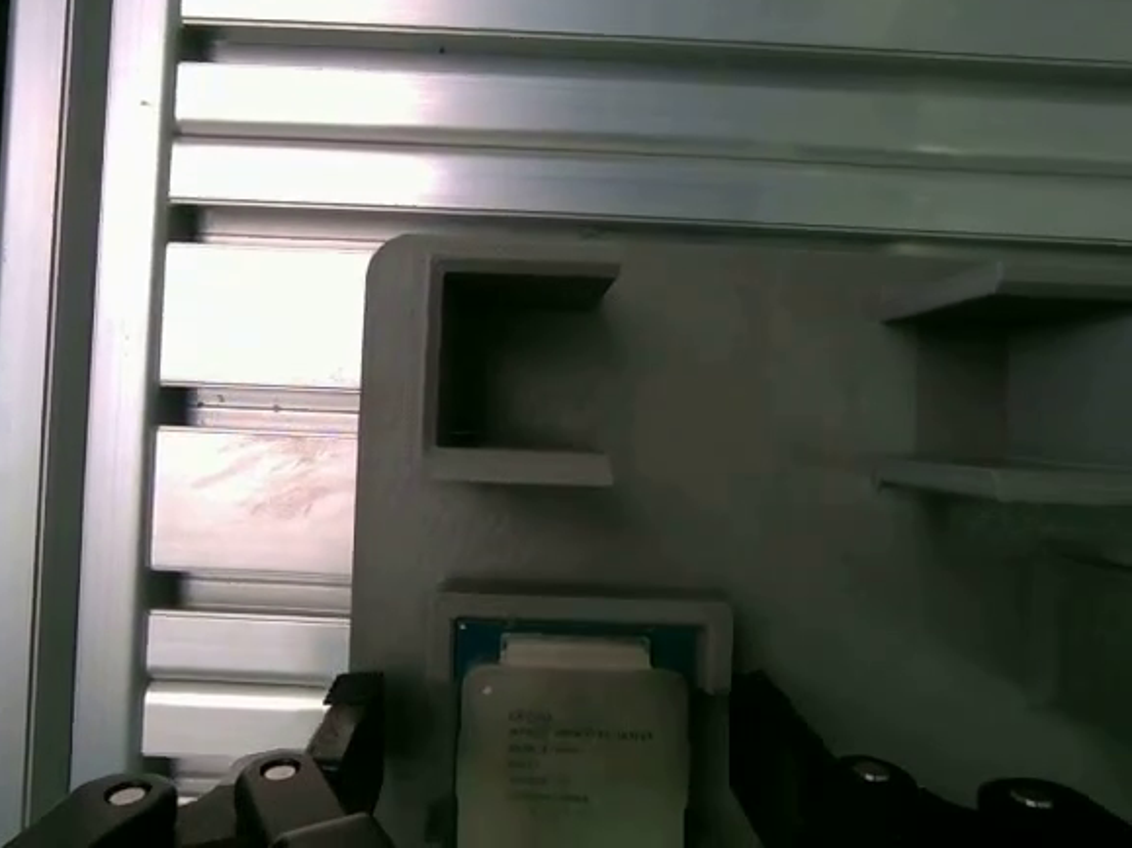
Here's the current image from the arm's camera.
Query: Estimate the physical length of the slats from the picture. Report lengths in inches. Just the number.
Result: 1.7
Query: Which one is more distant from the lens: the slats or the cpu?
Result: slats
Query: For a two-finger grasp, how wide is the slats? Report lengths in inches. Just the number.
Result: 1.2
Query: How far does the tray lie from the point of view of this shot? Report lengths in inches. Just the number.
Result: 6.3
